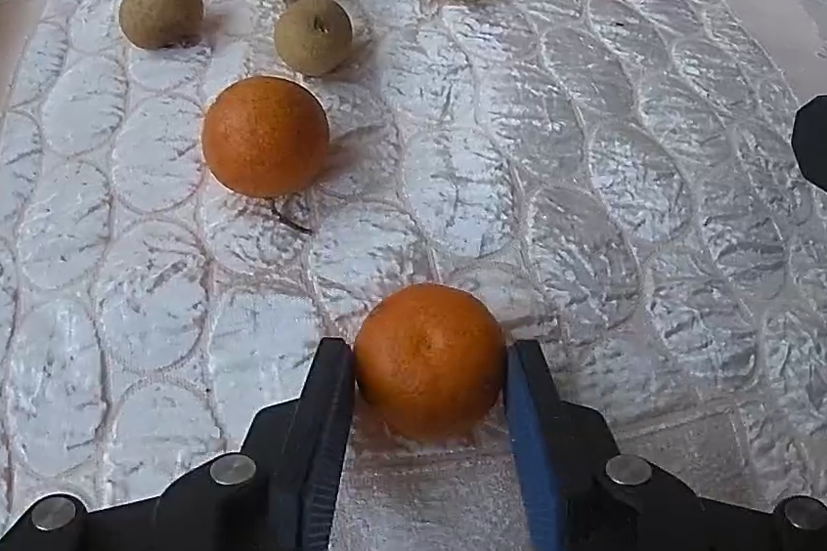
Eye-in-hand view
Q1. Set the gripper width for the orange at (x=430, y=347): how wide is it? A rough figure will do. Tell me briefly.
A1. Somewhere near 3 centimeters.

Q2. How far is the brown round fruit at (x=164, y=8) from the quilted bedspread at (x=571, y=148)? A rough figure will do. Answer in a sentence.
A2. That's roughly 14 centimeters.

Q3. Which lies at a shorter distance from the camera: the quilted bedspread or the orange at (x=430, y=347)? Tell me briefly.
A3. The orange, by the look of it.

